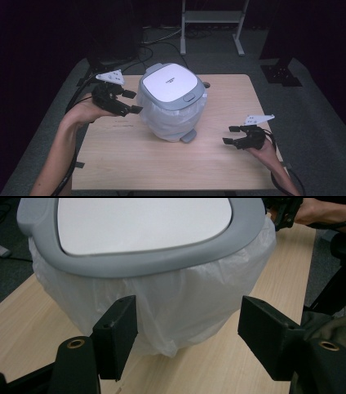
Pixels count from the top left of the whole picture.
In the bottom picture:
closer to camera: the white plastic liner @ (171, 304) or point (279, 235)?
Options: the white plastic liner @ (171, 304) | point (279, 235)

the white plastic liner @ (171, 304)

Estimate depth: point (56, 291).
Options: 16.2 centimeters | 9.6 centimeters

16.2 centimeters

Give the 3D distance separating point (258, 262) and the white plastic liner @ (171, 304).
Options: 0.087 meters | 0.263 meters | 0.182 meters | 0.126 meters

0.087 meters

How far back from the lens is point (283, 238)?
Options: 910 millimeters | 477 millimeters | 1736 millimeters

477 millimeters

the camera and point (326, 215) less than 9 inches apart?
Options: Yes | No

No

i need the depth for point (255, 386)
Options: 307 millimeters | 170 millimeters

307 millimeters

